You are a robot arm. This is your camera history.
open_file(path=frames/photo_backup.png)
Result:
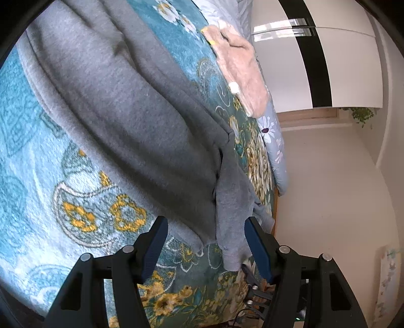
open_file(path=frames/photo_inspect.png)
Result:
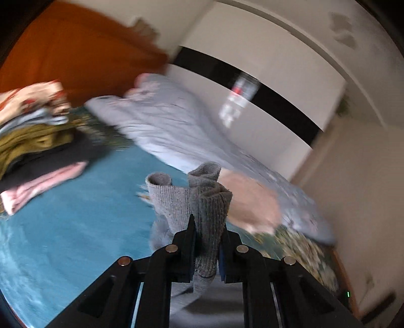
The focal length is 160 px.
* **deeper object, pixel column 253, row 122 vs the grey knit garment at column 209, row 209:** pixel column 253, row 122
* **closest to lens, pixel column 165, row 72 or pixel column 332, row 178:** pixel column 165, row 72
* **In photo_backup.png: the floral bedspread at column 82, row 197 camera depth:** 97 millimetres
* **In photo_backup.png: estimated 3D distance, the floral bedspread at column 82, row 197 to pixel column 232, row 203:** 191 millimetres
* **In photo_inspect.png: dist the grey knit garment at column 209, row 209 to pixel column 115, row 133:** 742 millimetres
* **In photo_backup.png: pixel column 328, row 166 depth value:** 2030 millimetres
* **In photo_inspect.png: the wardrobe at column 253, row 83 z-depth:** 1489 millimetres
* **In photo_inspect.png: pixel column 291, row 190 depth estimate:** 1258 millimetres
